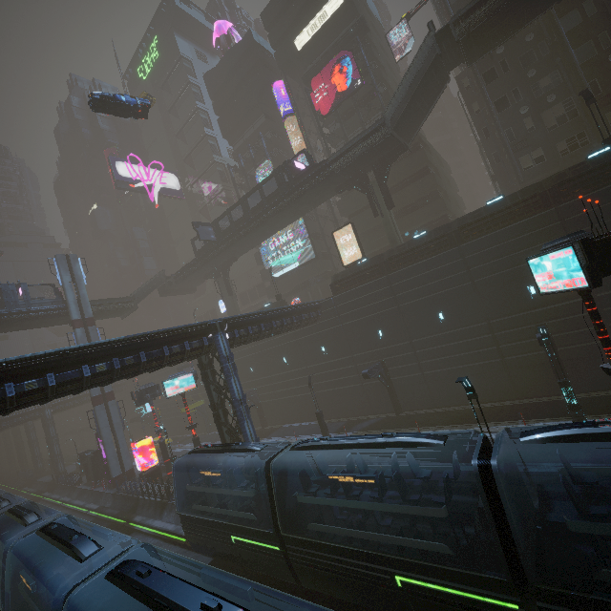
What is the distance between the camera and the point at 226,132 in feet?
168

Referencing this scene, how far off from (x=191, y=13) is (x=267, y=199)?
2413 inches

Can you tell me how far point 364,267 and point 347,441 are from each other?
64.5 ft

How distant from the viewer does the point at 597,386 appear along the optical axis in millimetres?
19484

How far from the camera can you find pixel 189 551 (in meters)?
18.8

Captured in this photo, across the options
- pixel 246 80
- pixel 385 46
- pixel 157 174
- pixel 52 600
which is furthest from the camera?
pixel 157 174

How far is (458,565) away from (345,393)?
2252 centimetres

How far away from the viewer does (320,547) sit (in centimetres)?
1098

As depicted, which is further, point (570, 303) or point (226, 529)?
point (570, 303)

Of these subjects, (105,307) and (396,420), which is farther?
(105,307)

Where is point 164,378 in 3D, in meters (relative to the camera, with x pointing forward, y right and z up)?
(51.81, -23.88, -12.39)

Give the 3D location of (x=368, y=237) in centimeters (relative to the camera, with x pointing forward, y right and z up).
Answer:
(3856, 789, 862)

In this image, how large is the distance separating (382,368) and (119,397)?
60573mm

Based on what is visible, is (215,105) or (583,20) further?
(215,105)

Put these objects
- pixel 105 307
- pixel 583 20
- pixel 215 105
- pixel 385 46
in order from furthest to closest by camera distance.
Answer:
pixel 215 105 > pixel 385 46 > pixel 105 307 > pixel 583 20

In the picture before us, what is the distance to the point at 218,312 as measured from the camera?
214ft

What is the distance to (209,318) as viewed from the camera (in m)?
67.7

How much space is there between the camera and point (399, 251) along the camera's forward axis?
86.3 ft

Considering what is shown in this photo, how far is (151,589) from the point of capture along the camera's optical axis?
20.9ft

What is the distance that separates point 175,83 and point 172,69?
263 cm

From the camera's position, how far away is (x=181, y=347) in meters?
18.7

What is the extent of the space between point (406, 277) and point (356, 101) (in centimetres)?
2684

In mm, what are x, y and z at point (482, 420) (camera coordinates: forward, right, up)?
(20688, 11992, -7790)
